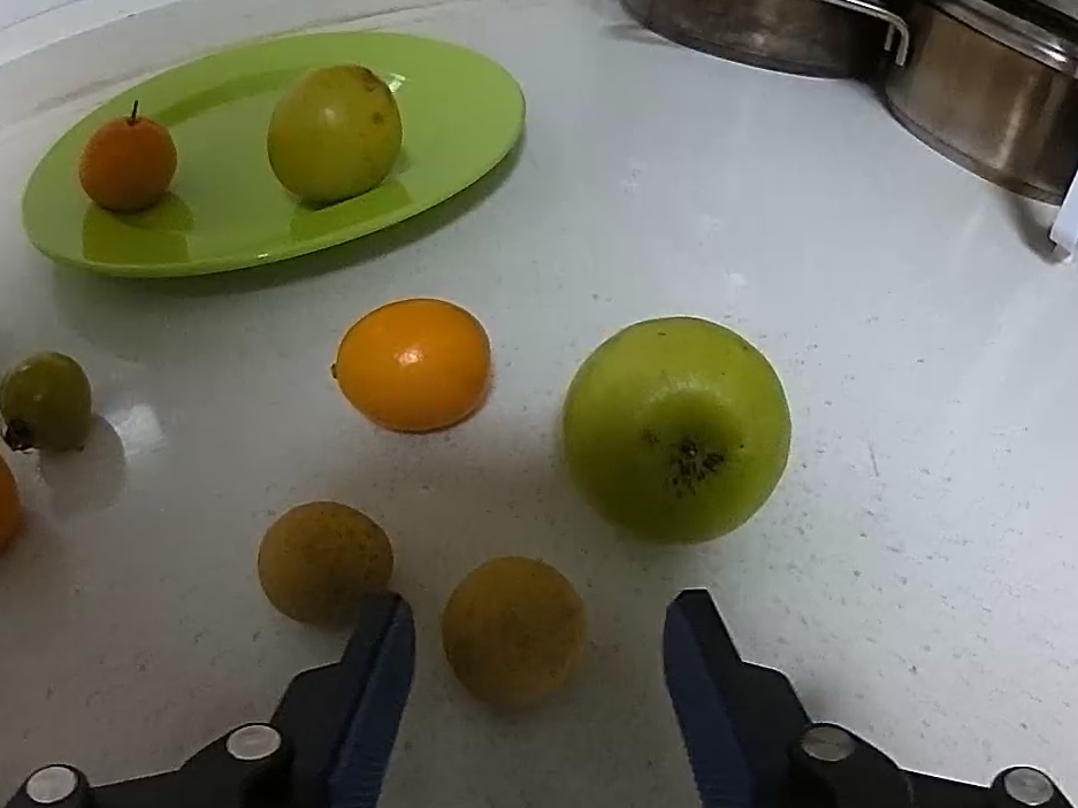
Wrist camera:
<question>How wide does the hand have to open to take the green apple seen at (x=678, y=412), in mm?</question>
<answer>47 mm</answer>
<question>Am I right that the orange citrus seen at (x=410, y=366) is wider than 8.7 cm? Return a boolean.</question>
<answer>false</answer>
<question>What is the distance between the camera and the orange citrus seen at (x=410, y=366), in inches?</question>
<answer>6.4 in</answer>
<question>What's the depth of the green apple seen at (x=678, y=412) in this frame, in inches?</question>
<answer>5.3 in</answer>
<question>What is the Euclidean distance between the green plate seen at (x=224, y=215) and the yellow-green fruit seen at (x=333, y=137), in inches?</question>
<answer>2.3 in</answer>
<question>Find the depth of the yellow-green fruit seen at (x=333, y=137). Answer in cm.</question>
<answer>21.5 cm</answer>
